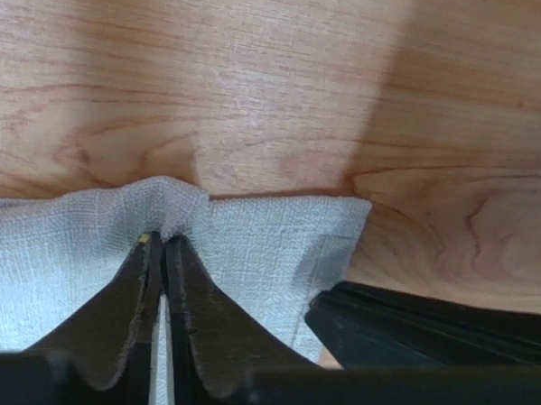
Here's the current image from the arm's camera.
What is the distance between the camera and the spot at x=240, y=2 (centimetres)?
About 12.8 cm.
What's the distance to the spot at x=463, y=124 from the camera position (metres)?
About 0.161 m.
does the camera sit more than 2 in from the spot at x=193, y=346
Yes.
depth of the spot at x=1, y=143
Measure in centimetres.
About 13.2 cm.
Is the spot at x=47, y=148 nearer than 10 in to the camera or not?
Yes.
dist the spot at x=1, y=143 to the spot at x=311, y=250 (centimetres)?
About 8.8 cm.
